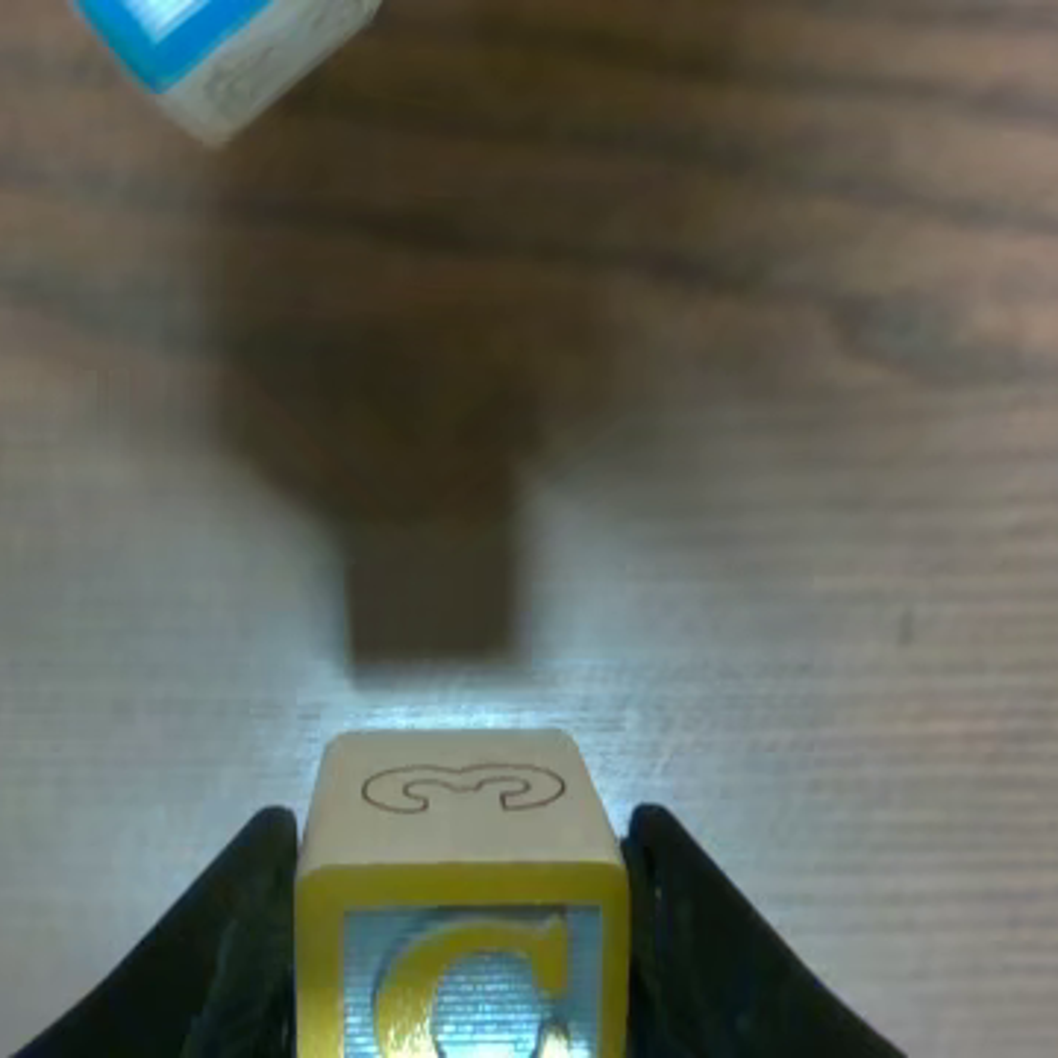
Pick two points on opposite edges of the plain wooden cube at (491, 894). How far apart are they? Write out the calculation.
Real size ≈ 2.7 cm
Edges: (298, 894), (627, 894)
Apparent size = 627 − 298 = 329 px
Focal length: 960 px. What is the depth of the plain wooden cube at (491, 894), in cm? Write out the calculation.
Distance = focal length × real size ÷ apparent size = 960 × 2.7 ÷ 329 = 7.9 cm
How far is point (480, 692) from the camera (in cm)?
14.2
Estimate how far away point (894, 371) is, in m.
0.134
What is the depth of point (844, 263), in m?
0.130
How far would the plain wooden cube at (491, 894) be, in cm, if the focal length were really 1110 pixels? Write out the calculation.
Distance = focal length × real size ÷ apparent size = 1110 × 2.7 ÷ 329 = 9.1 cm
